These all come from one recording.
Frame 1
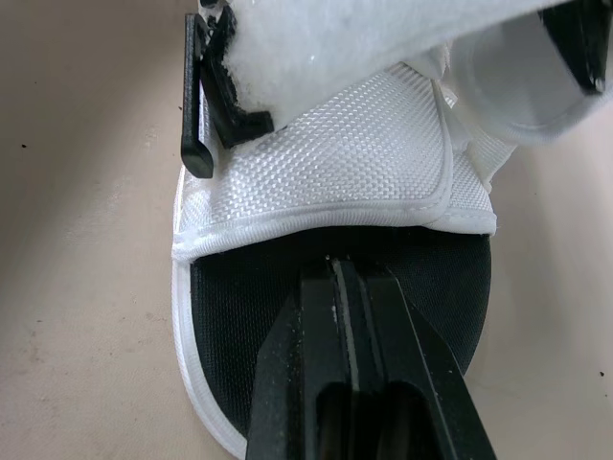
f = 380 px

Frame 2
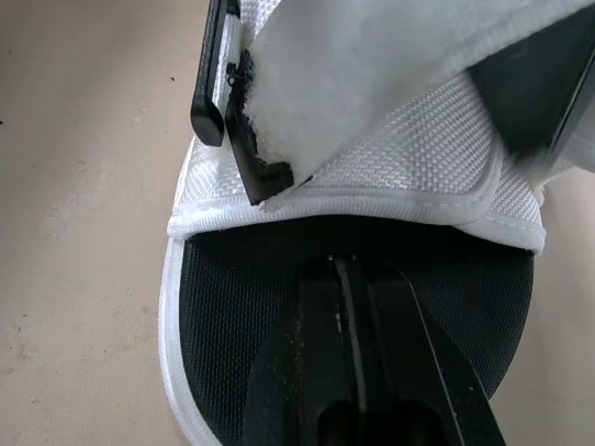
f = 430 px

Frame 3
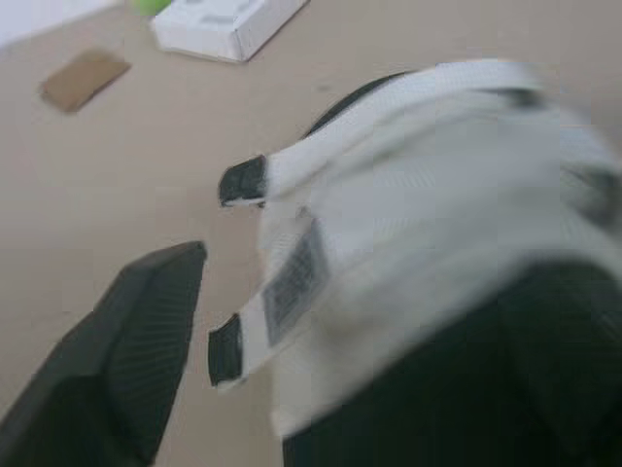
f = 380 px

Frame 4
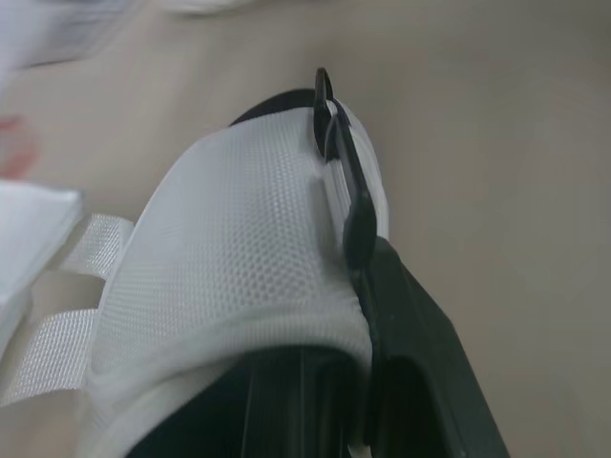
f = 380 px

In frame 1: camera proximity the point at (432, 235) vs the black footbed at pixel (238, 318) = black footbed at pixel (238, 318)
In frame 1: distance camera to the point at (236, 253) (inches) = 3.5
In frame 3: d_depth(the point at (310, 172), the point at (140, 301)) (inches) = 2.3
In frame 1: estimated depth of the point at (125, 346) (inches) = 3.9
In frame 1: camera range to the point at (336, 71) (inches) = 2.5
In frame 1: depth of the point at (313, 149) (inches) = 3.3
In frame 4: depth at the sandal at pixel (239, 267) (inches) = 2.7
